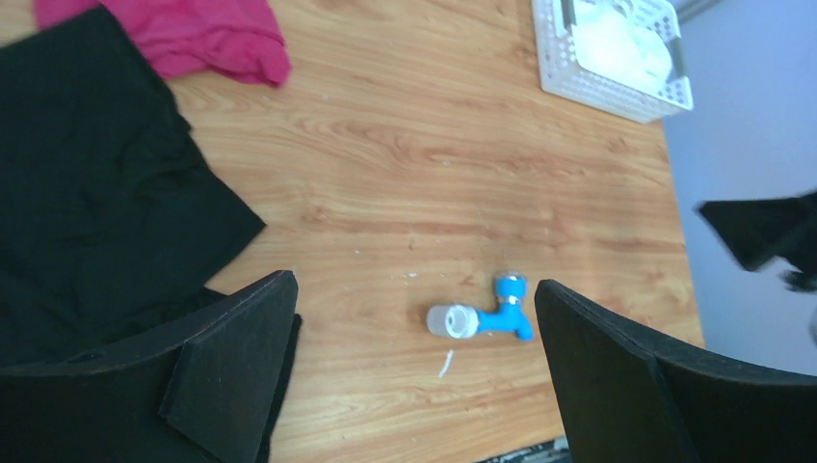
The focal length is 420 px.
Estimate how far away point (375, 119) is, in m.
0.483
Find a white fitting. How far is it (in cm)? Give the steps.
Position in the image: (452, 320)
Edge pixels: (427, 321), (478, 321)
Span in the image = 478 − 427 = 51 px
Physical span ≈ 5.4 cm
Distance from the camera = focal length × physical span / span in the image = 420 × 5.4 / 51 = 44.5 cm
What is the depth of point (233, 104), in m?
0.406
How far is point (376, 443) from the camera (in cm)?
41.1
